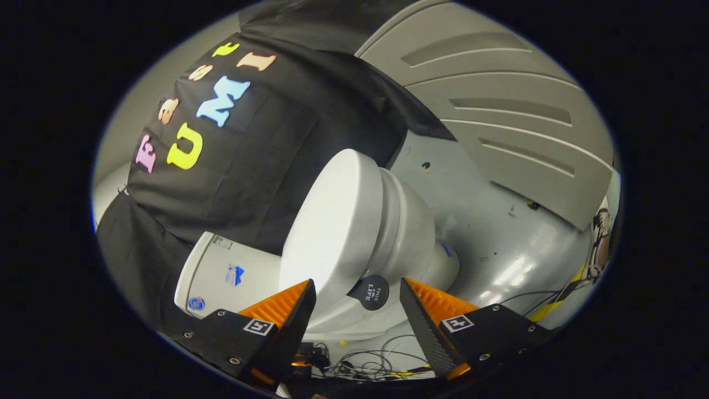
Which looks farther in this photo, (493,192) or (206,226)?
(206,226)

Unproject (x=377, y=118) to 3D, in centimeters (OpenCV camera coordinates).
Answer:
(10.3, -60.0, 95.8)

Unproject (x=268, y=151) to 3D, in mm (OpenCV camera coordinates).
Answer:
(-505, -354, 866)

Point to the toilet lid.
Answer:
(338, 221)

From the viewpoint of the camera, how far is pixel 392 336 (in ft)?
1.201

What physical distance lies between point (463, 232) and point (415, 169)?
1.286 feet

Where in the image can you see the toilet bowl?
(412, 244)

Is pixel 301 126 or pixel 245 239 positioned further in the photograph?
pixel 245 239

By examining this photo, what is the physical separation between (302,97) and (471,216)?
3.360ft

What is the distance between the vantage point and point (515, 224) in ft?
1.094

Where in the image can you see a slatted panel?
(498, 111)

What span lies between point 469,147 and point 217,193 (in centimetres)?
122.8

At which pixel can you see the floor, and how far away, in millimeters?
(498, 244), 353 millimeters

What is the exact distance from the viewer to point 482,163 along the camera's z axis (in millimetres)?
356

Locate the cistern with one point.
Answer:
[227,274]

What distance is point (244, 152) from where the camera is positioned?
0.830 metres

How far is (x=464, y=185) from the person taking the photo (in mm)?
512

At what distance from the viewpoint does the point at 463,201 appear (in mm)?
490

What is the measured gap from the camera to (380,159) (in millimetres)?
1064

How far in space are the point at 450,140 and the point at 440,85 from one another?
50.9 centimetres

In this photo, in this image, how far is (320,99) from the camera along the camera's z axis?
2.705ft

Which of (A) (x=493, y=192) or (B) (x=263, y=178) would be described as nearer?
(A) (x=493, y=192)
